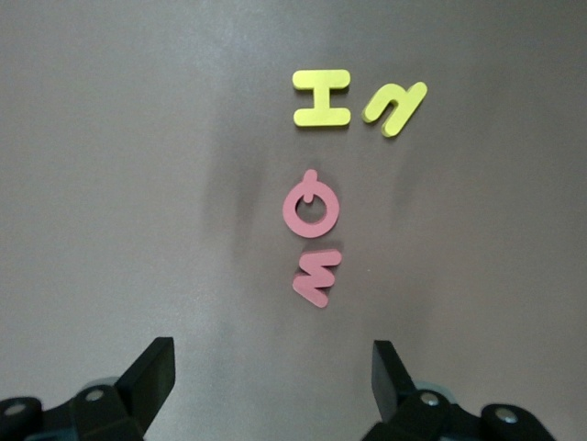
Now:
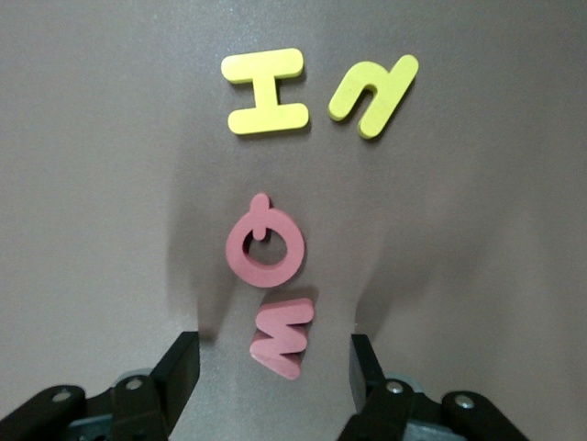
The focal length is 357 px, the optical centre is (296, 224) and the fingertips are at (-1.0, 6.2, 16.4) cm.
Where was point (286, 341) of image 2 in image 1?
[320, 278]
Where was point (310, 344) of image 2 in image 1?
[335, 282]
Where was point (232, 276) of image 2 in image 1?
[285, 227]
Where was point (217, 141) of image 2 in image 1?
[282, 129]
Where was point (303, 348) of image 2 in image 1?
[331, 284]
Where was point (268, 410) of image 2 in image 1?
[301, 331]
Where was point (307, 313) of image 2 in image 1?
[337, 258]
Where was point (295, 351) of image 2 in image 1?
[326, 286]
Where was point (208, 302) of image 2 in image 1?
[264, 246]
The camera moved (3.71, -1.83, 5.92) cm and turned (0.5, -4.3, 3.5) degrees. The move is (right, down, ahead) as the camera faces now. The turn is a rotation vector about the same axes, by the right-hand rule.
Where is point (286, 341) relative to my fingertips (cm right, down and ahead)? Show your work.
Same point in image 1: (320, 278)
Lens distortion: small
Corrected for the turn = (320, 278) rotated by (-0.5, 4.3, -3.5) degrees = (351, 279)
Disparity in x = 351 - 286 = 65 px
Pixels from centre = 351 - 296 = 55 px
Depth = (focal length * move right - pixels from centre * move ahead) / disparity = (357 * 3.71 - 55 * 5.92) / 65 = (1324.47 - 325.6) / 65 = 998.87 / 65 = 15.4 cm
Right of the camera = (x - centre x) * depth / focal length = (286 - 296) * 15.4 / 357 = -0.4 cm
Down from the camera = (y - centre y) * depth / focal length = (341 - 224) * 15.4 / 357 = 5.0 cm
From the fingertips = (right, down, depth) - fingertips = (-0.4, 5.0, 15.4) - (-1.0, 6.2, 16.4) = (0.6, -1.2, -1.0) cm
Would the fingertips close on that exact spot? maybe
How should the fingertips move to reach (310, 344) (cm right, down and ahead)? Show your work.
Same point in image 1: (335, 282)
Lens distortion: small
Corrected for the turn = (335, 282) rotated by (-0.5, 4.3, -3.5) degrees = (366, 283)
Disparity in y = 283 - 344 = -61 px
Pixels from centre = 283 - 224 = 59 px
Depth = (focal length * move down - pixels from centre * move ahead) / disparity = (357 * (-1.83) - 59 * 5.92) / (-61) = (-653.31 - 349.28) / (-61) = -1002.59 / (-61) = 16.4 cm
Right of the camera = (x - centre x) * depth / focal length = (310 - 296) * 16.4 / 357 = 0.6 cm
Down from the camera = (y - centre y) * depth / focal length = (344 - 224) * 16.4 / 357 = 5.5 cm
From the fingertips = (right, down, depth) - fingertips = (0.6, 5.5, 16.4) - (-1.0, 6.2, 16.4) = (1.6, -0.7, 0.0) cm
Would the fingertips close on that exact spot? yes
